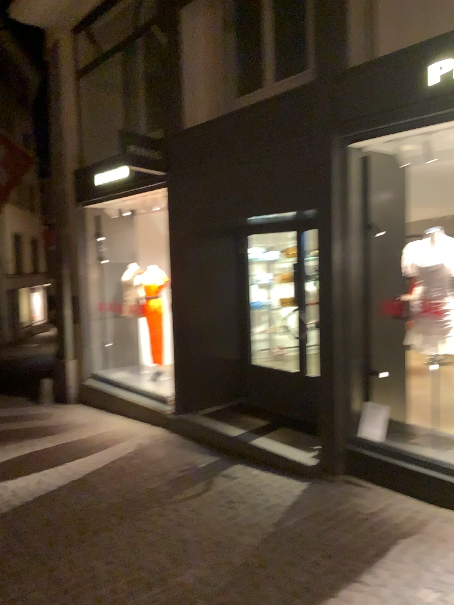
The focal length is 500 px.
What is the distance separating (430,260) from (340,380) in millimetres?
1208

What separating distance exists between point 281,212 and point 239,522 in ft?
8.96

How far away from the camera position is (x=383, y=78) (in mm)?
3779

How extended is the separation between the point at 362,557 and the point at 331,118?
10.7 feet

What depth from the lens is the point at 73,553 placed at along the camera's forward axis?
3.36 metres

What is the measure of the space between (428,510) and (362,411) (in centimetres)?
96

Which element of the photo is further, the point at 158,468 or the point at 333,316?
the point at 158,468

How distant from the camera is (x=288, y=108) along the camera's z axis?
456cm

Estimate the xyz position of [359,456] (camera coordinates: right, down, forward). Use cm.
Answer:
(112, 134, 423)

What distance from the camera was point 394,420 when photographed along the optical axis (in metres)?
4.26

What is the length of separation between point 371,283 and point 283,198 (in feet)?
3.71

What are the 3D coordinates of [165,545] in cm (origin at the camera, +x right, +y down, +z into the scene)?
(-40, 166, 335)

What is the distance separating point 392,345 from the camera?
440cm

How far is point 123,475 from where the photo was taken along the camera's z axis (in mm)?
4613

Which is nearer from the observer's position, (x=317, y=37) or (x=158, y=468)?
(x=317, y=37)

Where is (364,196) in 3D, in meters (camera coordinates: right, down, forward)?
(1.16, -0.83, 4.22)

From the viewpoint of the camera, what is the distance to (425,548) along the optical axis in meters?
3.01

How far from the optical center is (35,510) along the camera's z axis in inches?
159

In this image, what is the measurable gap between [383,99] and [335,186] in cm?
74

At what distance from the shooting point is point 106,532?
3.61 meters
